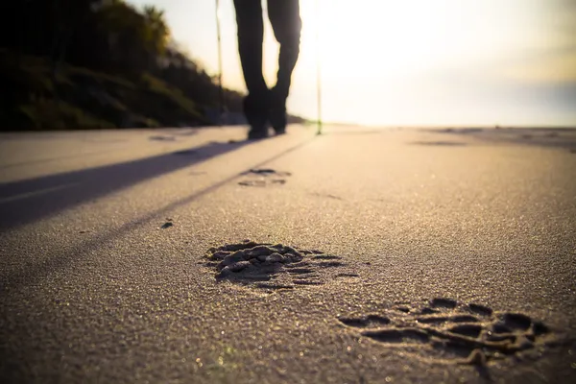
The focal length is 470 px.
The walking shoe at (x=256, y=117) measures 4 inches across.
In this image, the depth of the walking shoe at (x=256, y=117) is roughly 85 inches.
